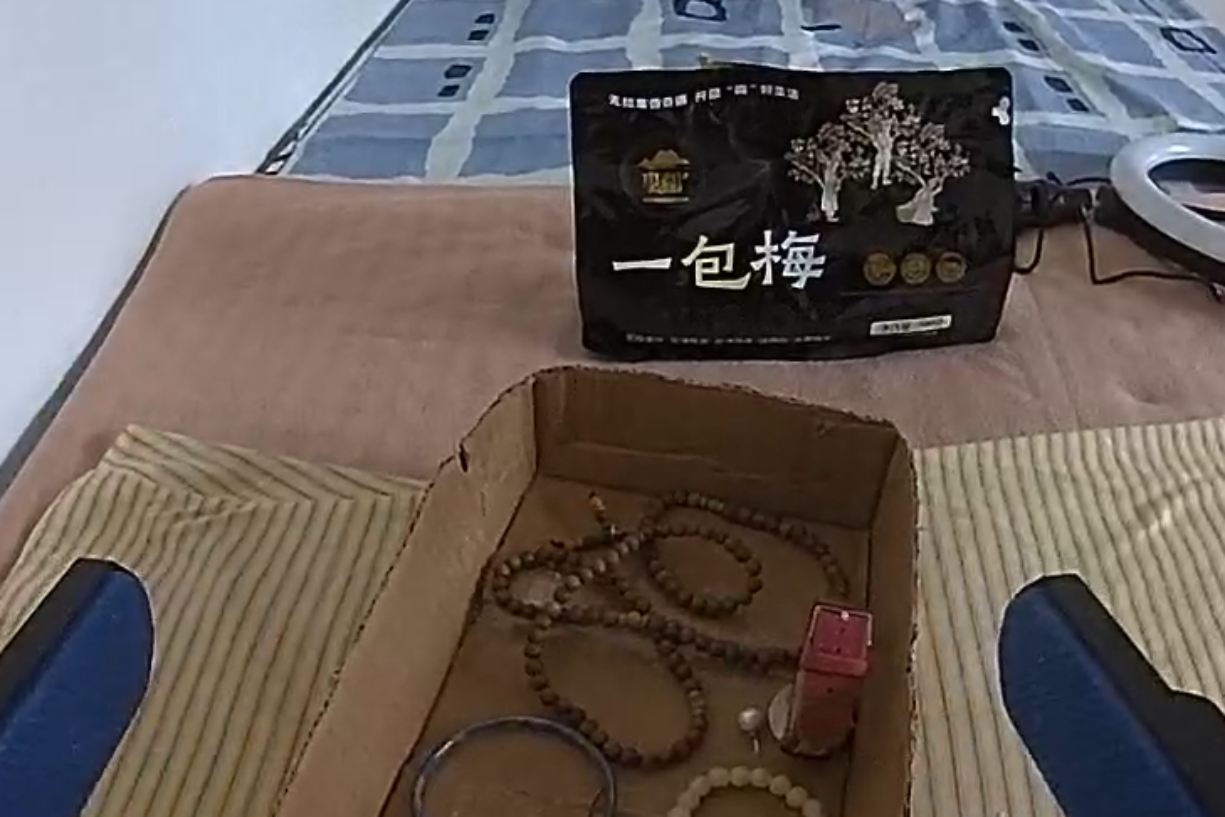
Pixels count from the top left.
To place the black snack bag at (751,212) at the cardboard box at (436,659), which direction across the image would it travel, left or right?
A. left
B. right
A
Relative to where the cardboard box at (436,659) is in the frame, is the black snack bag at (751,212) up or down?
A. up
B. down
A
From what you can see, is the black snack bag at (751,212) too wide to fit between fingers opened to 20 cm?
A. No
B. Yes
A
